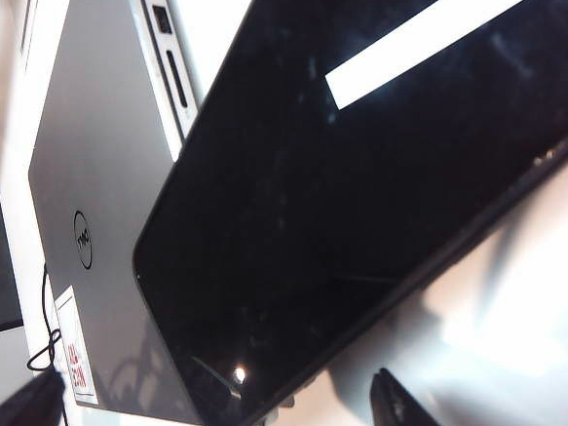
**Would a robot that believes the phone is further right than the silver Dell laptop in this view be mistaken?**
no

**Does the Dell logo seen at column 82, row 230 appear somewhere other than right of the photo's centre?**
yes

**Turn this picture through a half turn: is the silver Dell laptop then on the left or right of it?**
right

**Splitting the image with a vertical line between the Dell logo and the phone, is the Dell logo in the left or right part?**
left

